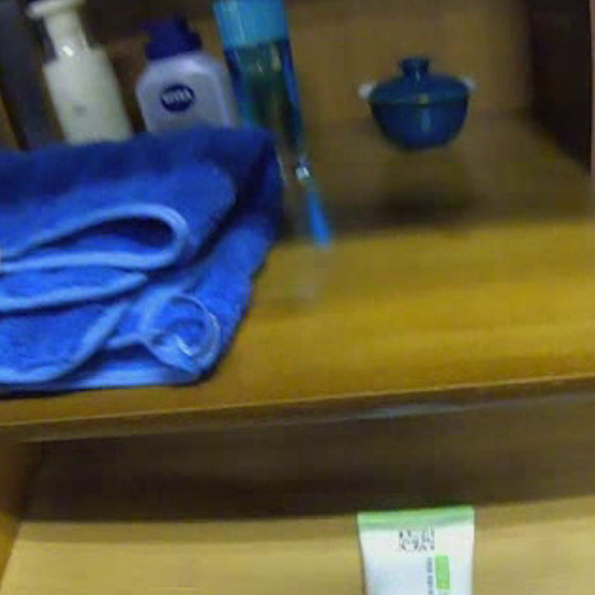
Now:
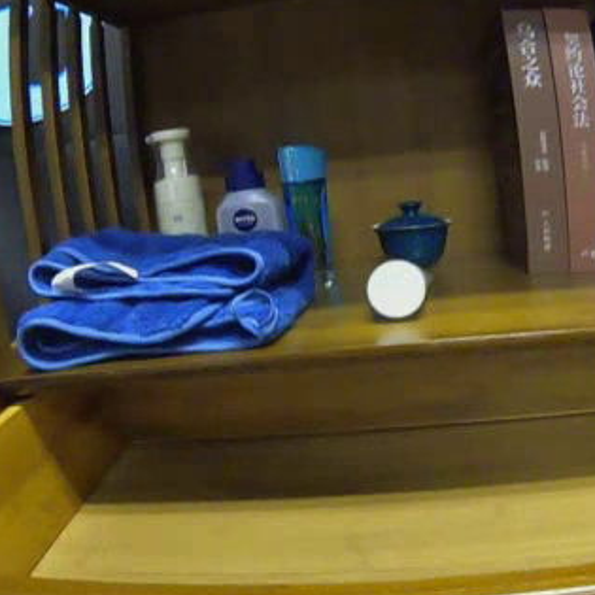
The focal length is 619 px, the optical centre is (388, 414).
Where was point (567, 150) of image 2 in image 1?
out of view
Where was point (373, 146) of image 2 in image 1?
out of view
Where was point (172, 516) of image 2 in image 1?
[129, 551]
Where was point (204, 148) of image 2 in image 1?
[115, 3]
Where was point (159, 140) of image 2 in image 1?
[46, 11]
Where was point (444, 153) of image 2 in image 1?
out of view
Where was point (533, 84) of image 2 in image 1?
out of view
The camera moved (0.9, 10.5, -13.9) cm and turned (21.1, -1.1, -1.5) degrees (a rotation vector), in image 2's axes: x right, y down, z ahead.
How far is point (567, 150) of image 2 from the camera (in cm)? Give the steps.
Match in image 1: out of view, so can't triangulate
Estimated depth ≈ 44.8 cm
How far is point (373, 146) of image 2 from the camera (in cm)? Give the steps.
Match in image 1: out of view, so can't triangulate
Estimated depth ≈ 59.8 cm
